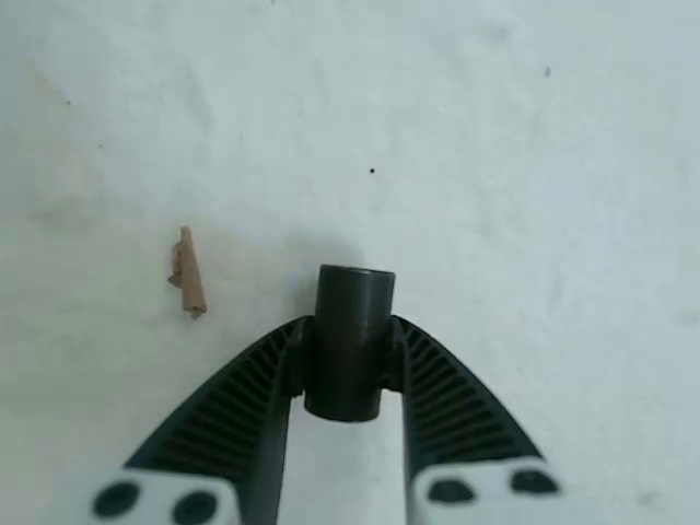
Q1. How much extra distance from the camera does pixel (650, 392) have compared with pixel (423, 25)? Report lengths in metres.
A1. 0.020 m

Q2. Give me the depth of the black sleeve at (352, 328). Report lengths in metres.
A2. 0.114 m

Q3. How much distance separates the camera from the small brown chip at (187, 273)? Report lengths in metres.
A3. 0.121 m

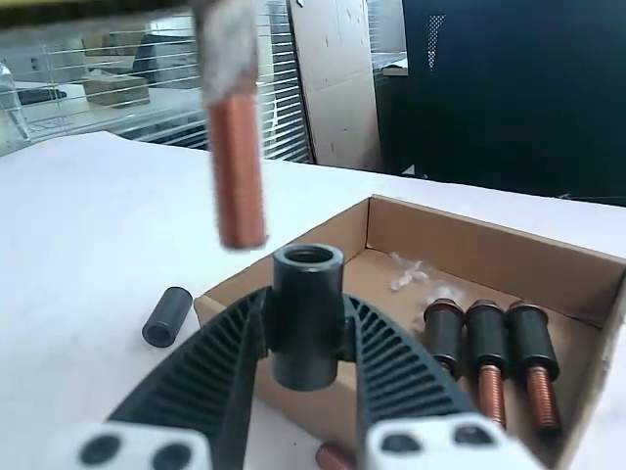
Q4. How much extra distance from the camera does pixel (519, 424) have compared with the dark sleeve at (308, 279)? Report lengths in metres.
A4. 0.067 m

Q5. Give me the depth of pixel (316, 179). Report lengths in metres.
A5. 0.496 m

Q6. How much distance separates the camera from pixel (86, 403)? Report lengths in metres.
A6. 0.206 m

